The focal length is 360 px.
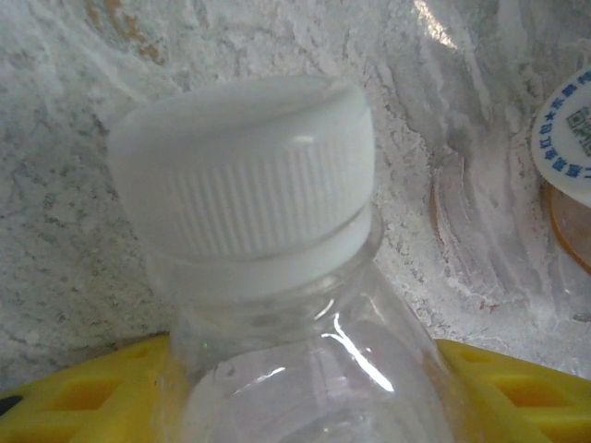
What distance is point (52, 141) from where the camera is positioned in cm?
6.4

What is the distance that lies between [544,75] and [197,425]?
127 mm

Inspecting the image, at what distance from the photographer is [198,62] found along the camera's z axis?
6.7 cm

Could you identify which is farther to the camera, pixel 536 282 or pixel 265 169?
pixel 536 282

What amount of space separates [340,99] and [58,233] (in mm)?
63

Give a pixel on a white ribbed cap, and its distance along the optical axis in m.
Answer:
[245,175], 0.067 m

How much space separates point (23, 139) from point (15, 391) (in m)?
0.04

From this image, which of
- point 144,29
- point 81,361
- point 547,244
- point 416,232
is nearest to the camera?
point 144,29

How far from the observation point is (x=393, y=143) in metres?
0.09

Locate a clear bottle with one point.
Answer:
[305,369]

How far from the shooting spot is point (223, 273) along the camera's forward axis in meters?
0.08

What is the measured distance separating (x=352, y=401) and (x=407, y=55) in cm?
8.2

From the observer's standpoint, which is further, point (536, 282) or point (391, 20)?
point (536, 282)

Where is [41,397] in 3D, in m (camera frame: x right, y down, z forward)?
(-0.046, 0.031, 0.063)

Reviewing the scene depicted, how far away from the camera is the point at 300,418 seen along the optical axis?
8.4 cm

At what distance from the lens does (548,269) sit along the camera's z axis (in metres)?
0.15

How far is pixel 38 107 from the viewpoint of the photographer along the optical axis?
0.200ft

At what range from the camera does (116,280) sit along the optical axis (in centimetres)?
8.0

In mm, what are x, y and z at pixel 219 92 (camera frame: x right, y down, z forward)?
(-16, -25, 70)
